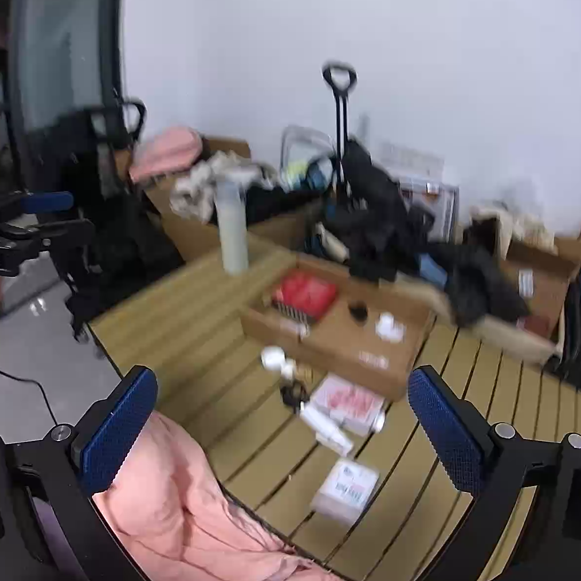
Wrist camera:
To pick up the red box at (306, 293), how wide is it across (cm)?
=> 11.9 cm
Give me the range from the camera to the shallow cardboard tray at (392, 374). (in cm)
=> 42.2 cm
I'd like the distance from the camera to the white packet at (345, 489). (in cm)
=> 30.4 cm
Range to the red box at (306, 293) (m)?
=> 0.623 m
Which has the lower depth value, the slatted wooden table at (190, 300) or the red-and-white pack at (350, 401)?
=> the red-and-white pack
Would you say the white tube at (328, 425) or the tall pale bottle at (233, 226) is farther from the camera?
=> the tall pale bottle
